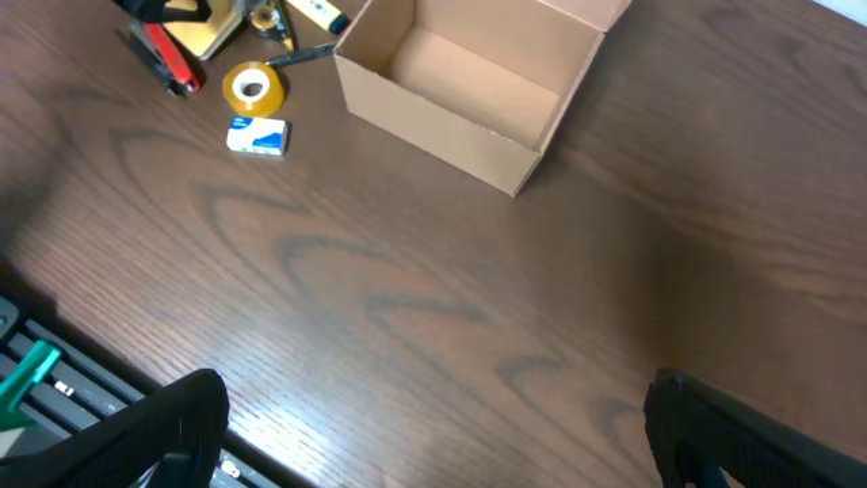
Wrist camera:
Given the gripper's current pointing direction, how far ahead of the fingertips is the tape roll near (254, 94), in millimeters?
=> 397 millimeters.
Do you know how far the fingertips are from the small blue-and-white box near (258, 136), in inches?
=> 15.6 inches.
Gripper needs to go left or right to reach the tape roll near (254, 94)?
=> Left.
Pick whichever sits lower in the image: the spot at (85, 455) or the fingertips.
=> The spot at (85, 455).
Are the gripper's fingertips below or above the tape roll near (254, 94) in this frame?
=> Below.
